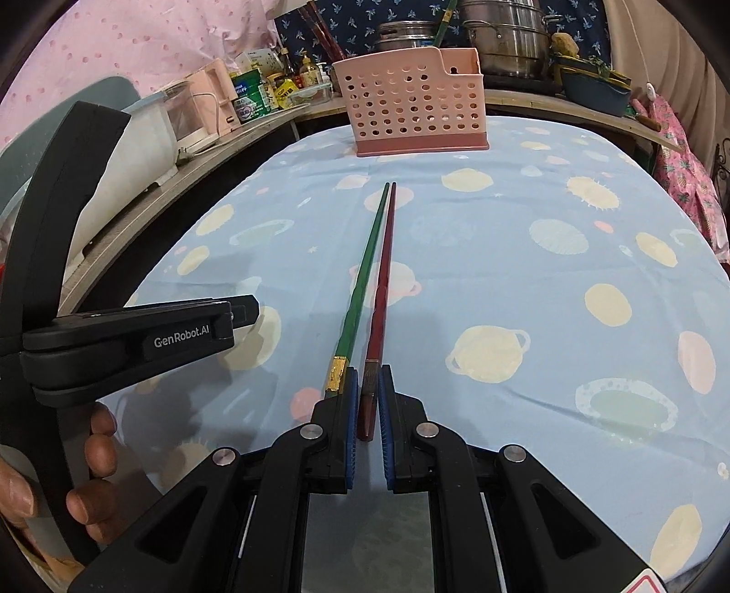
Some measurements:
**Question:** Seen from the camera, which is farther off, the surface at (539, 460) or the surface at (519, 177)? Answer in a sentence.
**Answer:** My answer is the surface at (519, 177).

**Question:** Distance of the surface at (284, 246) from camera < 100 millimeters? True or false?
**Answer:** False

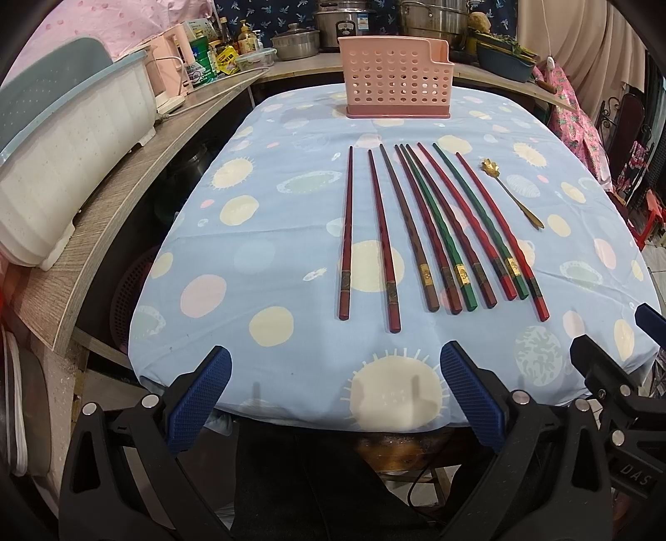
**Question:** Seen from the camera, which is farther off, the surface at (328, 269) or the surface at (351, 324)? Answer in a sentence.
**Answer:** My answer is the surface at (328, 269).

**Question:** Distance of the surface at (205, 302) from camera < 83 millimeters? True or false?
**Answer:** False

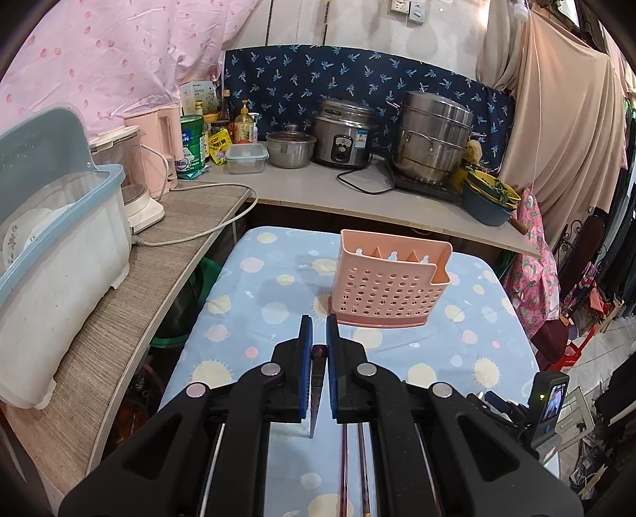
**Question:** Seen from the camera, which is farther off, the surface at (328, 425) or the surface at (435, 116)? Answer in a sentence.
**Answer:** My answer is the surface at (435, 116).

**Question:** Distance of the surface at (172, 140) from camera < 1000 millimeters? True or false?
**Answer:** True

